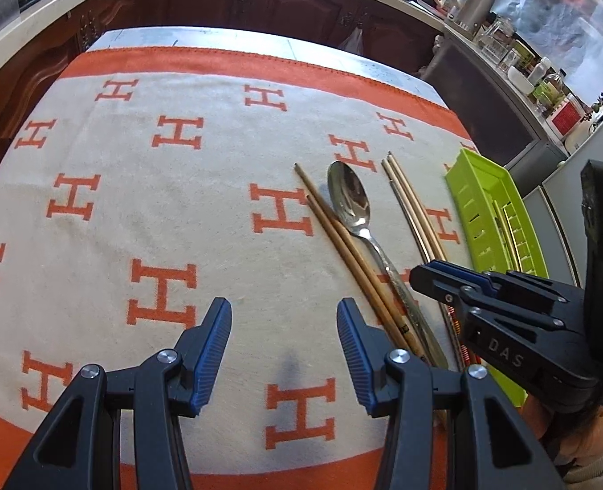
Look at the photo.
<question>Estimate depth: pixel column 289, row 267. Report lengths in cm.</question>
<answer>Maybe 19.5 centimeters.</answer>
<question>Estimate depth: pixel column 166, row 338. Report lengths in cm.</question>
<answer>Maybe 14.8 centimeters.</answer>
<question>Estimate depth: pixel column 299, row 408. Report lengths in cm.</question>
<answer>Maybe 15.4 centimeters.</answer>
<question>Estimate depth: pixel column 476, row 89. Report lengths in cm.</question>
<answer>Maybe 66.4 centimeters.</answer>
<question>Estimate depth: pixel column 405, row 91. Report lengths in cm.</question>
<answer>Maybe 39.3 centimeters.</answer>
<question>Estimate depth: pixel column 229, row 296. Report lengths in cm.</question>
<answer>Maybe 17.3 centimeters.</answer>
